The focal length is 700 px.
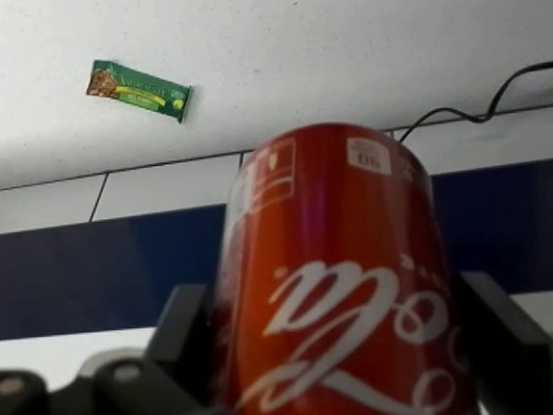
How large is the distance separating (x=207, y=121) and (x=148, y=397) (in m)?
0.862

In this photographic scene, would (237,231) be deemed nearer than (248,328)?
No

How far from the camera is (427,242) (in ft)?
0.528

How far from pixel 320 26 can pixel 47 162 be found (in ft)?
1.434

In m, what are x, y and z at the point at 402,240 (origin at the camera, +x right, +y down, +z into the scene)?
(0.027, 0.007, 0.155)

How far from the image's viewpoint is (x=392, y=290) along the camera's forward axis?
0.143 m

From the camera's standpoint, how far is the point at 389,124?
950mm

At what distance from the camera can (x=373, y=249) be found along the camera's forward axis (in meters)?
0.149

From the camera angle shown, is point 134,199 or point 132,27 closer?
point 132,27

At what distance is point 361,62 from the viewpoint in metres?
0.897

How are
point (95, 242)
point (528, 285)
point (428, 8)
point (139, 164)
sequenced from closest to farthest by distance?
point (528, 285) → point (95, 242) → point (428, 8) → point (139, 164)

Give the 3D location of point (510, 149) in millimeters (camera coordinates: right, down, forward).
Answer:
(275, -68, 879)

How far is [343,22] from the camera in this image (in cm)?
86.8

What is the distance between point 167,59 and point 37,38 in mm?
170

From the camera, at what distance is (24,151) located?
0.993m

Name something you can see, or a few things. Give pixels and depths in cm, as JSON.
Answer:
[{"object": "can", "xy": [345, 285], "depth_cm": 14.1}]

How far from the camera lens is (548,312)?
247 millimetres

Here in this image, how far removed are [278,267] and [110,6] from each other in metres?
0.784
